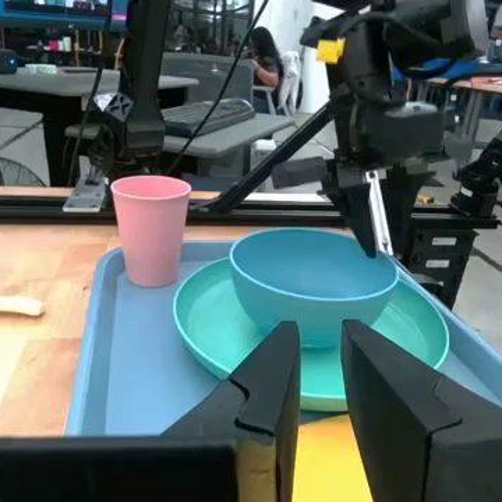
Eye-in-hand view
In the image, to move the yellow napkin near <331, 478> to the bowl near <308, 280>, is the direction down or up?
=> Up.
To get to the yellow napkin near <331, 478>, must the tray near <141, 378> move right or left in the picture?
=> Right.
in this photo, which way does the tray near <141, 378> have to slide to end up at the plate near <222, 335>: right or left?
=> Right.
